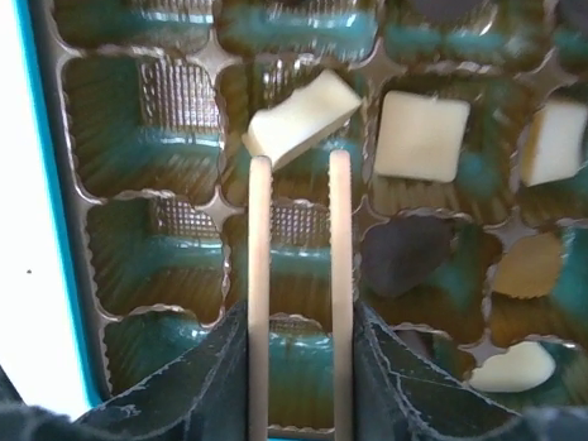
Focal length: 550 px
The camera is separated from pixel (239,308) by 0.13 m.
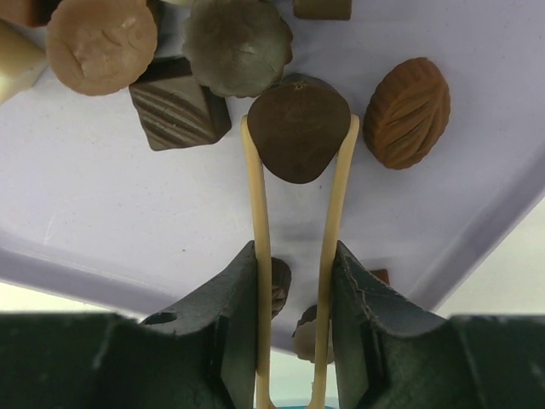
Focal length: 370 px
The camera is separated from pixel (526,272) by 0.17 m.
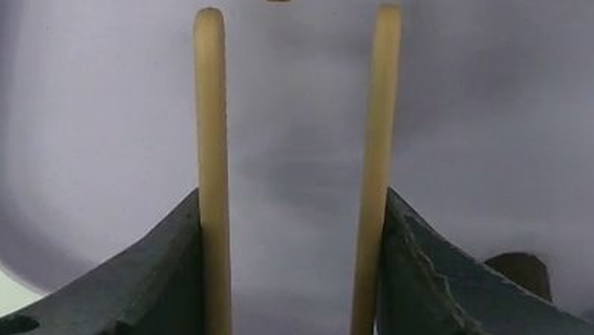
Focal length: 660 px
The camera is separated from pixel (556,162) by 0.16 m.
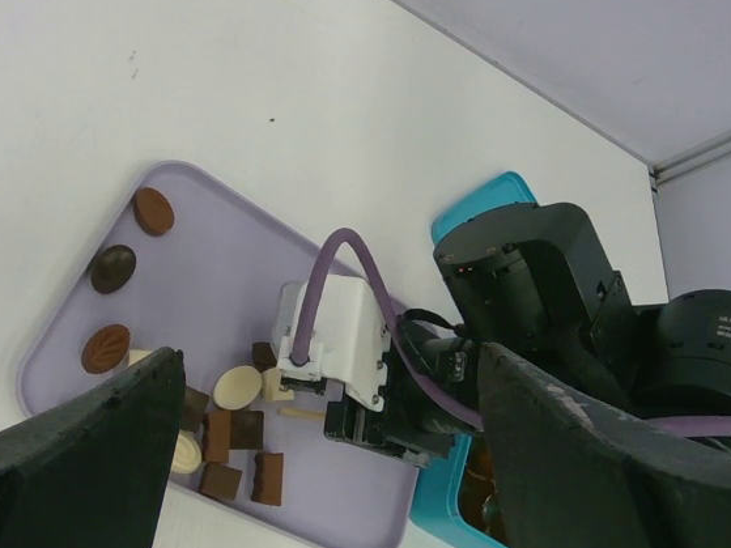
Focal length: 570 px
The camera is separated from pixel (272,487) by 0.38 m.
